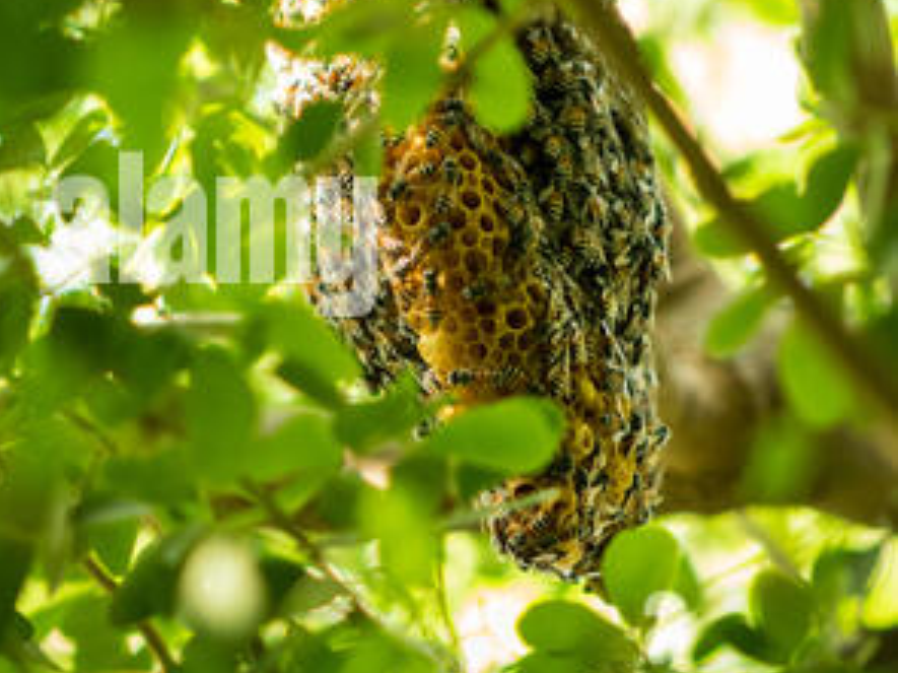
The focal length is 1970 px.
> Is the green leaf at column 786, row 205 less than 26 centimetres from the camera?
no
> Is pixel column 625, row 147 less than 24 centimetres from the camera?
no
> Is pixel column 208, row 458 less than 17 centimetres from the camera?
no
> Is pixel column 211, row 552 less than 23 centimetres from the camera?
no
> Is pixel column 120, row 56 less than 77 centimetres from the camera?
yes
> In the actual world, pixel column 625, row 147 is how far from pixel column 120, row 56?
29.8 centimetres
